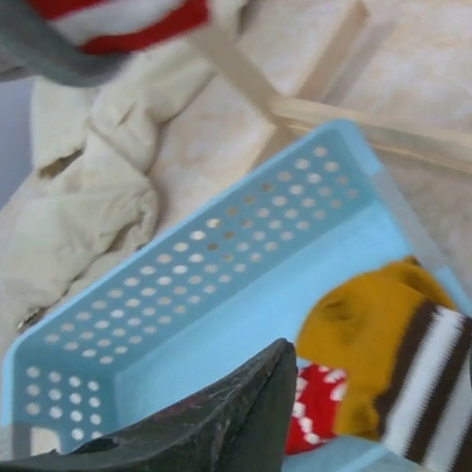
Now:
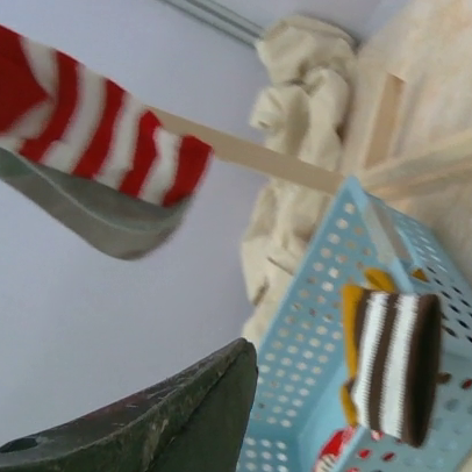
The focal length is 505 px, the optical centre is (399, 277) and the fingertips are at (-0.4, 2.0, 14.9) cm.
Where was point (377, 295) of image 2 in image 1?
[442, 311]
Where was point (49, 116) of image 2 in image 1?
out of view
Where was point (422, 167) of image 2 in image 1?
[407, 142]
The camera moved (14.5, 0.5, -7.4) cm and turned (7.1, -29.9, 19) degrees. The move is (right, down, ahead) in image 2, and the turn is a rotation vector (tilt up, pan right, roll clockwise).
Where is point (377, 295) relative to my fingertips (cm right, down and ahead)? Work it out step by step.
In image 1: (442, 311)
Lens distortion: small
Corrected for the turn = (442, 311) rotated by (-7.1, 29.9, -19) degrees = (772, 318)
Disparity in x = 772 - 377 = 395 px
Pixels from centre = 772 - 399 = 373 px
Depth = (focal length · move right - pixels from centre · move ahead) / disparity = (505 · 14.5 - 373 · (-7.4)) / 395 = (7322.5 - (-2760.2)) / 395 = 10082.7 / 395 = 25.5 cm
Right of the camera = (x - centre x) · depth / focal length = (377 - 399) · 25.5 / 505 = -1.1 cm
Down from the camera = (y - centre y) · depth / focal length = (295 - 277) · 25.5 / 505 = 0.9 cm
From the fingertips = (right, down, depth) - fingertips = (-1.1, 0.9, 25.5) - (-0.4, 2.0, 14.9) = (-0.7, -1.1, 10.6) cm
Is that point where the fingertips would close? no
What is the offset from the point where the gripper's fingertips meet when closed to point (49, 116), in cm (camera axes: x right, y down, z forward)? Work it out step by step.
In image 1: out of view, so can't triangulate
Depth ≈ 28.8 cm
Right of the camera ≈ -20.3 cm
Down from the camera ≈ -9.3 cm
From the fingertips = (right, down, depth) - fingertips = (-20.3, -9.3, 28.8) - (-0.4, 2.0, 14.9) = (-19.9, -11.3, 13.9) cm
Is that point where the fingertips would close? no
